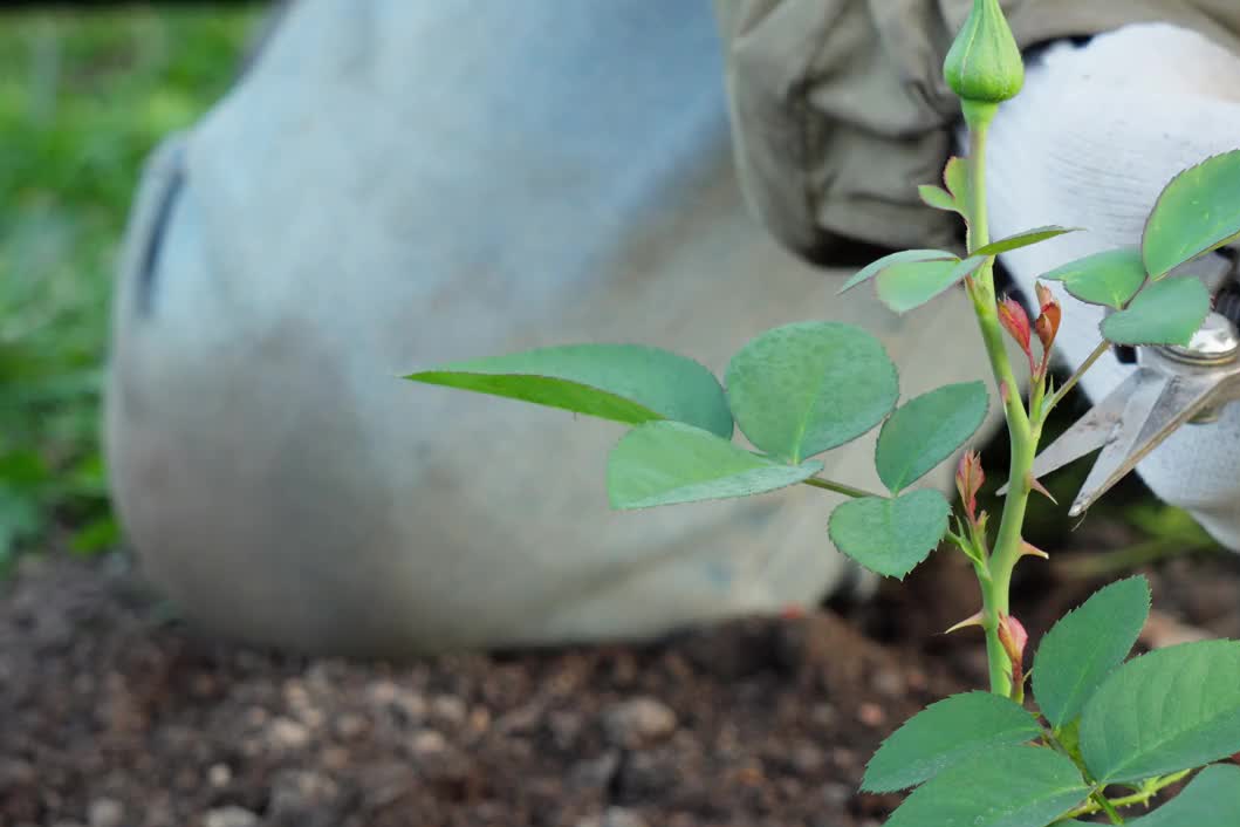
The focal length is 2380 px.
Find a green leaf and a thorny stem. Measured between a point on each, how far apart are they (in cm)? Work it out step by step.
Green leaf: pixel (598, 383), depth: about 52.7 cm
Thorny stem: pixel (1013, 416), depth: about 51.1 cm
Gap across the image: about 9.1 cm
Depth gap = 52.7 - 51.1 = 1.6 cm
Total distance = sqrt(gap across the image^2 + depth gap^2) = sqrt(9.1^2 + 1.6^2) = 9.2 cm
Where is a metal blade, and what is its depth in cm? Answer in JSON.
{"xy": [1173, 409], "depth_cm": 58.6}
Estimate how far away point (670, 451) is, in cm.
48.3
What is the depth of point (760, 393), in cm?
52.2
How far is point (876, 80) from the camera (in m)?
0.778
